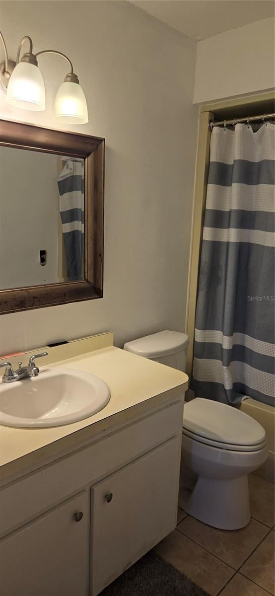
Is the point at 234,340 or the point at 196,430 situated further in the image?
the point at 234,340

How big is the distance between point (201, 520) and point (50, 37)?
2.07 meters

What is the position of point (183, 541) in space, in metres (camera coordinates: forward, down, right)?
(1.74, 1.04, 0.20)

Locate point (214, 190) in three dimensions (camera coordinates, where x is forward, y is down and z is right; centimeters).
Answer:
(222, -58, 42)

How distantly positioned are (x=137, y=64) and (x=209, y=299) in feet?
4.10

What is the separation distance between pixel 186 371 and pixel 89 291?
1.00m

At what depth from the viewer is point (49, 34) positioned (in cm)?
146

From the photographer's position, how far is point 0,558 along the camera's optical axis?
1.06 m

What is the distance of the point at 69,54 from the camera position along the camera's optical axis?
1.53 metres

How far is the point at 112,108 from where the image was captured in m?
1.74

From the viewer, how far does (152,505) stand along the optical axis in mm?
1517

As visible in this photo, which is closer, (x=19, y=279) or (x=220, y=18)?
(x=19, y=279)

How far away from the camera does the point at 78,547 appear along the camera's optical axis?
1265 mm

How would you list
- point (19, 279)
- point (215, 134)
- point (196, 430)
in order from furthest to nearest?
point (215, 134) → point (196, 430) → point (19, 279)

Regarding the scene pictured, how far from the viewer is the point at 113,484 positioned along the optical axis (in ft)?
4.38

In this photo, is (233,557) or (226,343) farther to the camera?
(226,343)

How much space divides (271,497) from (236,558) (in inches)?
18.2

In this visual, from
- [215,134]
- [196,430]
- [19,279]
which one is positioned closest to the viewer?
[19,279]

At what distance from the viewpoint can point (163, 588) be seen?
1.51m

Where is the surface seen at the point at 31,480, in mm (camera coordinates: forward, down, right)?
(1079, 482, -281)

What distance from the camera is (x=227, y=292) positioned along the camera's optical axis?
2238 millimetres

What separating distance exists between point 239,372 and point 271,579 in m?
1.02

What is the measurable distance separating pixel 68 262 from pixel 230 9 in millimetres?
1280
